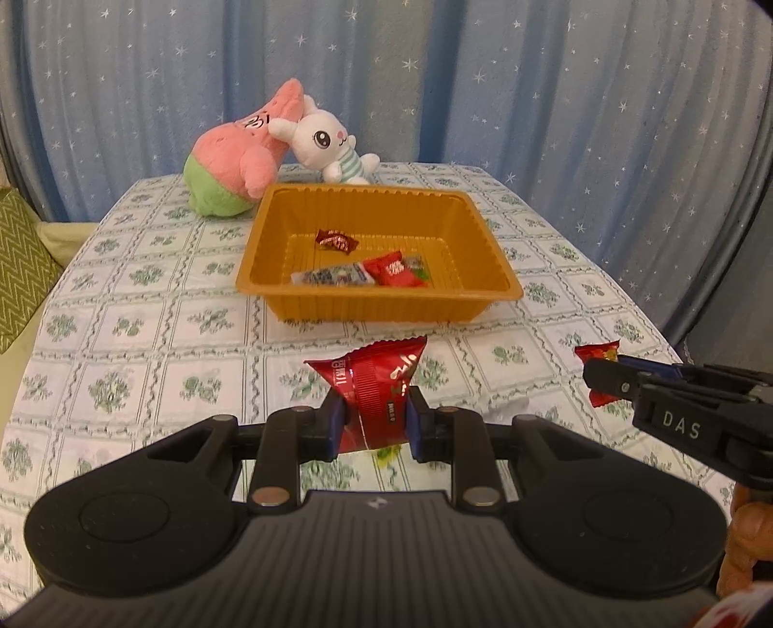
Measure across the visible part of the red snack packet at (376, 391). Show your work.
Physical size: about 4.2 cm
Endpoints: (364, 347), (391, 445)
Size in the image = sqrt((391 - 364)^2 + (445 - 347)^2) = 102 px
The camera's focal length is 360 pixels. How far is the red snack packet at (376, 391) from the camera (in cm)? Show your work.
Distance = focal length * physical size / size in the image = 360 * 4.2 / 102 = 14.8 cm
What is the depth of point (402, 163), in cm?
74.2
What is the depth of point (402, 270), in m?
0.391
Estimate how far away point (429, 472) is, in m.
0.253
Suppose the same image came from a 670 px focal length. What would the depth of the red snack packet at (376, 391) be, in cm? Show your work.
Distance = focal length * physical size / size in the image = 670 * 4.2 / 102 = 27.6 cm
